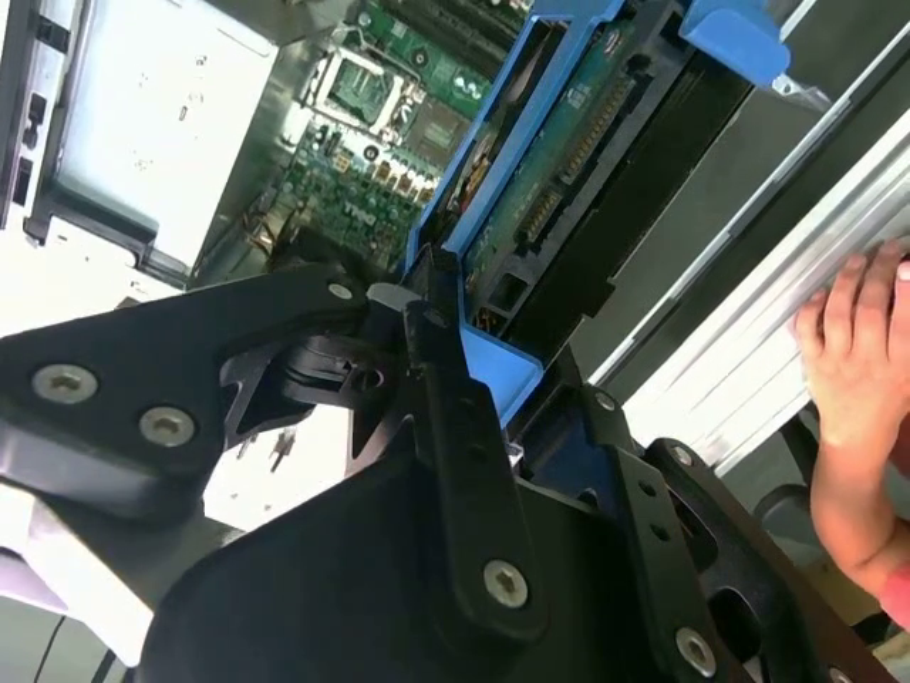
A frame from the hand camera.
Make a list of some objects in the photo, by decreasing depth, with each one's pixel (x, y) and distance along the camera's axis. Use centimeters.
silver aluminum rail: [738, 379]; 55.0 cm
green circuit board: [367, 209]; 44.0 cm
green circuit board: [462, 88]; 39.4 cm
green circuit board: [597, 88]; 11.4 cm

